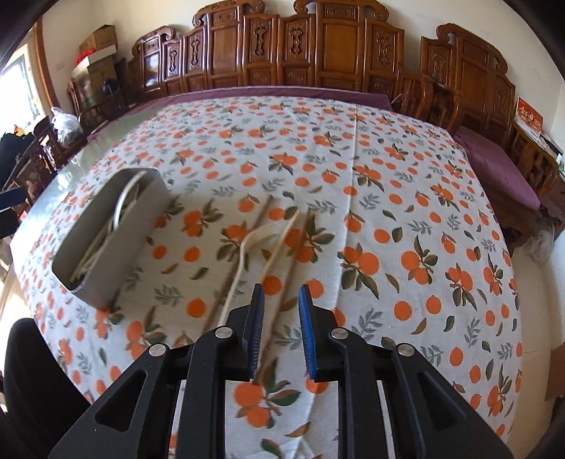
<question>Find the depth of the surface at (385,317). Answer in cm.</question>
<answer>18.3 centimetres</answer>
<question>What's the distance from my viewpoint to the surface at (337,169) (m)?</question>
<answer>0.319 metres</answer>
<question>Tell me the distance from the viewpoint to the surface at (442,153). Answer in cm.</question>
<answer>36.5 centimetres</answer>
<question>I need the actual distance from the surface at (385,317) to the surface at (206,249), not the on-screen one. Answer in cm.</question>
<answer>20.6 centimetres</answer>
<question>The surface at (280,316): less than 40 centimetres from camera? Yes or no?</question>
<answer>Yes</answer>
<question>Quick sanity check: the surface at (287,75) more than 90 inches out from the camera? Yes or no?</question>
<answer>No</answer>
